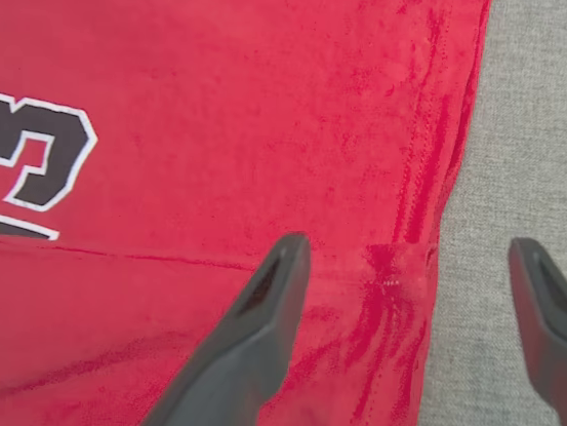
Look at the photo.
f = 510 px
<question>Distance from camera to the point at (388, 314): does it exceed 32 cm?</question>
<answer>Nope</answer>
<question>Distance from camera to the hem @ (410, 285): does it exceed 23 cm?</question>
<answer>Nope</answer>
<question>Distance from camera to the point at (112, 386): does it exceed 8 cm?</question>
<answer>Yep</answer>
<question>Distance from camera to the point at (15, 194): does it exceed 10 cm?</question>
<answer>Yep</answer>
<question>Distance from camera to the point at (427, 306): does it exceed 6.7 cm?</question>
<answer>Yep</answer>
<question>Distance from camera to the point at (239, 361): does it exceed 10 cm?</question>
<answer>Nope</answer>
